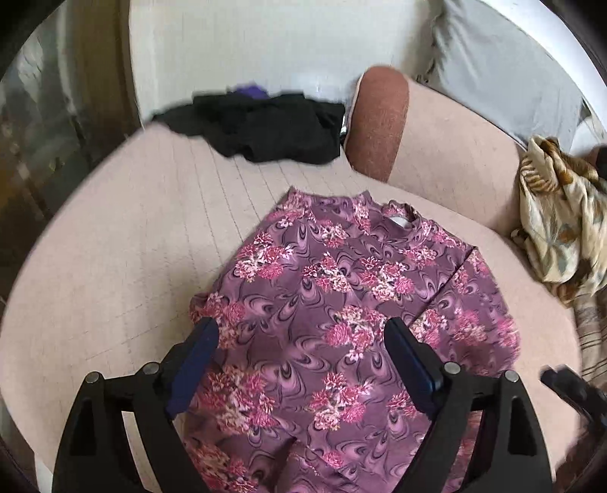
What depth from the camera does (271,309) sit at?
22.1 cm

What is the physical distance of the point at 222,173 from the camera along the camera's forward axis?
13.94 inches

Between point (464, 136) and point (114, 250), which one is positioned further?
point (464, 136)

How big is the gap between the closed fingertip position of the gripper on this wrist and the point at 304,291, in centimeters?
11.1

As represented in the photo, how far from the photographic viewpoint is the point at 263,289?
0.229 meters

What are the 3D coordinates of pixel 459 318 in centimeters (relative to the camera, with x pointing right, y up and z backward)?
(20.6, -8.5, -24.8)

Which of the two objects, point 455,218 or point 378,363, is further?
point 455,218

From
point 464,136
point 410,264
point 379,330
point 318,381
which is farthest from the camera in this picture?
point 464,136

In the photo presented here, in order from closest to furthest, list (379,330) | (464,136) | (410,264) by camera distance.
(379,330)
(410,264)
(464,136)

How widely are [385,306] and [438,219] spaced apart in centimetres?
25.9

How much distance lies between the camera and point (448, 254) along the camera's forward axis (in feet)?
1.000

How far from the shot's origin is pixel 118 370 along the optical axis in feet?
0.563

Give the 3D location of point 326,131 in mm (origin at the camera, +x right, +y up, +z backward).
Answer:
(43, 217, -373)

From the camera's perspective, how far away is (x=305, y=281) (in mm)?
247

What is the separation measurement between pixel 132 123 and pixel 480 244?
3.812 ft

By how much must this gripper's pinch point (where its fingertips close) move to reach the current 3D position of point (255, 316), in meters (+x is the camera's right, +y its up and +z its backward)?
(-0.044, -0.025, -0.082)

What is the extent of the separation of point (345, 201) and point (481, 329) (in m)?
0.275

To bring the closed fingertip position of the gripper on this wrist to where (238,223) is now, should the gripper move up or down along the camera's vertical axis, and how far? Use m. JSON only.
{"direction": "up", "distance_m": 0.076}

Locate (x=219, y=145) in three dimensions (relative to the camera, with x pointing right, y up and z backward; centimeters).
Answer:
(-14.4, 18.9, -35.8)

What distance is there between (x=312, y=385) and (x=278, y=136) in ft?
1.149

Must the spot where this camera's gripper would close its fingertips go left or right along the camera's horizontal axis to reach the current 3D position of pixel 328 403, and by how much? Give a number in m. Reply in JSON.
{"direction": "right", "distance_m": 0.023}

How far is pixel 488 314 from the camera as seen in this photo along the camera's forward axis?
0.250 meters

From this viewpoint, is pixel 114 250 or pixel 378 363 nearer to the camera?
pixel 378 363

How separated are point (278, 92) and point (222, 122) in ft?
1.140

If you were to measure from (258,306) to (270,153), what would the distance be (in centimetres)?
25.0

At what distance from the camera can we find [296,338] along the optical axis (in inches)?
8.40

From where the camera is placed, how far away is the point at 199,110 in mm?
377
